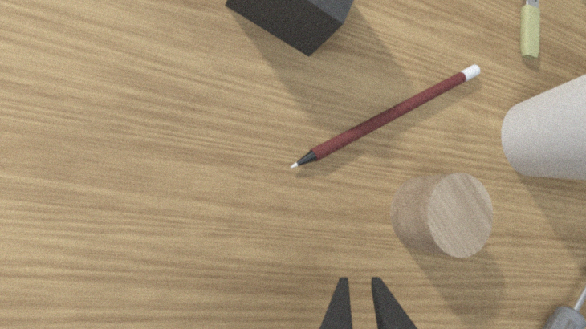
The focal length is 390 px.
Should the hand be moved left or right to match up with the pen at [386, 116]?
right

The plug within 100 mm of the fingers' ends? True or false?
false

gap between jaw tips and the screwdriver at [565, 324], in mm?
192

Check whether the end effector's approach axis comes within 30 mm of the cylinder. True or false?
false

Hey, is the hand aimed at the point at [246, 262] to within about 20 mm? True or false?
false

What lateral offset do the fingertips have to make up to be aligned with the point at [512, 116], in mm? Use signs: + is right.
113

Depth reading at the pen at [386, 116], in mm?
224

